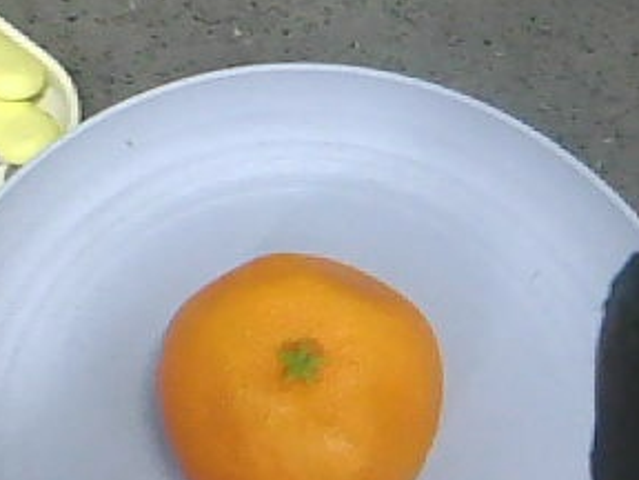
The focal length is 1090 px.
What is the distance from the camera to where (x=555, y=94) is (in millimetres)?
379

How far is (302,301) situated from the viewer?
0.27m

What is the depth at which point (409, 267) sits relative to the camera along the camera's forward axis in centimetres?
33.9

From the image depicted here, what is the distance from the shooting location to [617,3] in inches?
15.73

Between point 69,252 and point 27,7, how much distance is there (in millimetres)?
107

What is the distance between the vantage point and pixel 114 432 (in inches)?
12.30

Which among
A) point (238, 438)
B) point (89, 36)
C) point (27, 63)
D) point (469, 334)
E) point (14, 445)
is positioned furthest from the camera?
point (89, 36)

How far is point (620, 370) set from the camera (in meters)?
0.10

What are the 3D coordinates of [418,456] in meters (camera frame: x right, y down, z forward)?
(0.024, 0.053, 0.275)

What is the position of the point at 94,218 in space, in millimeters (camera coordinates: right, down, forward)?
(-69, -6, 331)

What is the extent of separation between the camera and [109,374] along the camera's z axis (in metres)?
0.32

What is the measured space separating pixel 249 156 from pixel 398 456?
4.58 inches

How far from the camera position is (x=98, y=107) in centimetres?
36.5

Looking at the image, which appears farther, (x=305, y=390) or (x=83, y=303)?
(x=83, y=303)

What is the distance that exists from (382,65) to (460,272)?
3.35 inches

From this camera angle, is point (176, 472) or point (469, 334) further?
point (469, 334)

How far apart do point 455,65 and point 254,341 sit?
15.9 cm

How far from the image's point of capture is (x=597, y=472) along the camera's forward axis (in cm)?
10.9

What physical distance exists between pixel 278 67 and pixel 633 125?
126mm

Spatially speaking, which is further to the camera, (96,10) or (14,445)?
(96,10)

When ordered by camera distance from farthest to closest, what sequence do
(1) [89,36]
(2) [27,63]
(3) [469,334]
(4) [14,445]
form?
1. (1) [89,36]
2. (2) [27,63]
3. (3) [469,334]
4. (4) [14,445]

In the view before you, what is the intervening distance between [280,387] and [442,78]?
0.16 metres

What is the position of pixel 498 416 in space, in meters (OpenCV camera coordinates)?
(0.051, 0.050, 0.320)
